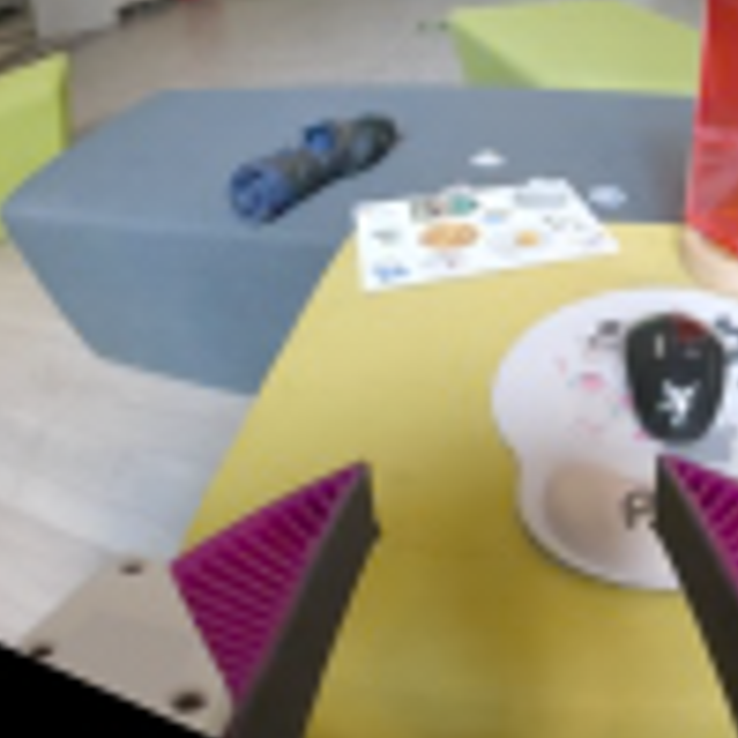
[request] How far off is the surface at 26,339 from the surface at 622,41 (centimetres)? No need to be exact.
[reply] 137 centimetres
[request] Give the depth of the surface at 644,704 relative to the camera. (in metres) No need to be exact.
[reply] 0.25 metres
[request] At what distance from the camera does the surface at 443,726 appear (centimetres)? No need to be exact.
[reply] 26 centimetres
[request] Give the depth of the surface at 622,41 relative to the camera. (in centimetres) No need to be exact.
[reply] 109 centimetres
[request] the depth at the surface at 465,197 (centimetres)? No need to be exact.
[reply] 60 centimetres
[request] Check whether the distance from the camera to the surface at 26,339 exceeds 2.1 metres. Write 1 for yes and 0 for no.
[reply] 0
